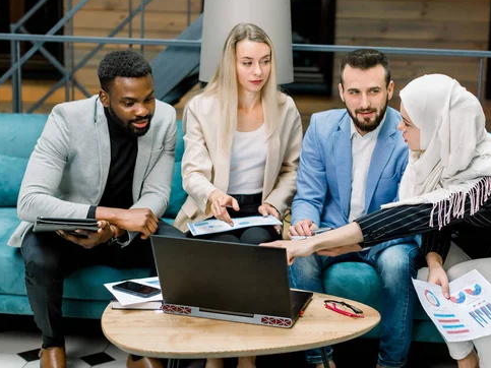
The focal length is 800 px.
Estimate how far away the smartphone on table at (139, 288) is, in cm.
232.0
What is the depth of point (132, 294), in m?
2.24
